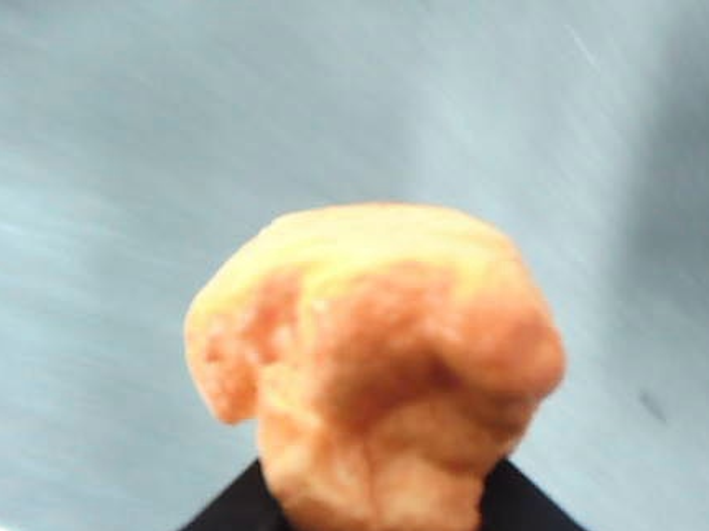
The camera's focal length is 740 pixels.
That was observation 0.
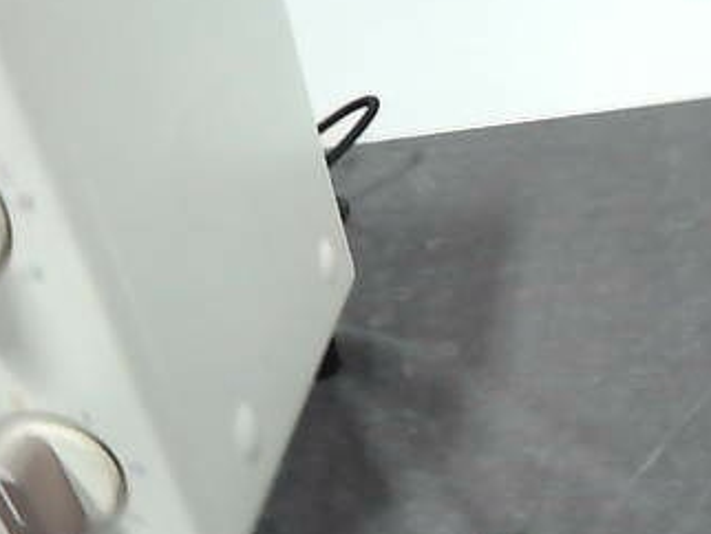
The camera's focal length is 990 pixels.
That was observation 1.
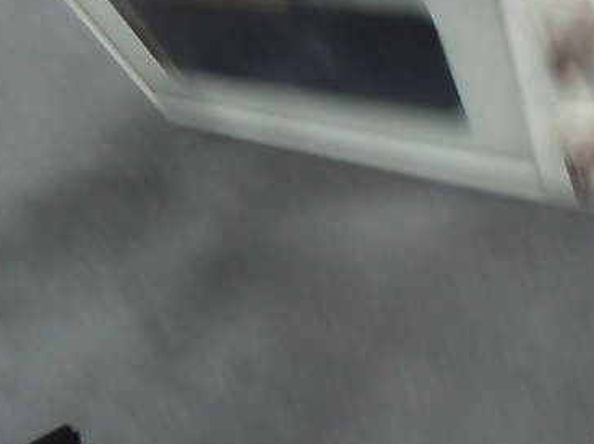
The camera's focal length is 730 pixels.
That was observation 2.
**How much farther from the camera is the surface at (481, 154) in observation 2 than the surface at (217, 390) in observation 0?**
0.304 m.

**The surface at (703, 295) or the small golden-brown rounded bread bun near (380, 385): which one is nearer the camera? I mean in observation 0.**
The small golden-brown rounded bread bun near (380, 385).

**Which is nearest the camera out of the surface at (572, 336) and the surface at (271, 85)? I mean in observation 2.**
The surface at (572, 336).

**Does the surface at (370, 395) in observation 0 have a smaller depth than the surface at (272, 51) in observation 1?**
Yes.

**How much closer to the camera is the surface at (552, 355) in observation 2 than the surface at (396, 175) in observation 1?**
0.307 m.

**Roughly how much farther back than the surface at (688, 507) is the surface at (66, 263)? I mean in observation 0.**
Around 0.106 m.

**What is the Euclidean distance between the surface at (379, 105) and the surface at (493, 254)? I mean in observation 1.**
Around 0.196 m.

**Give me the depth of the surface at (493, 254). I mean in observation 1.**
Around 0.522 m.

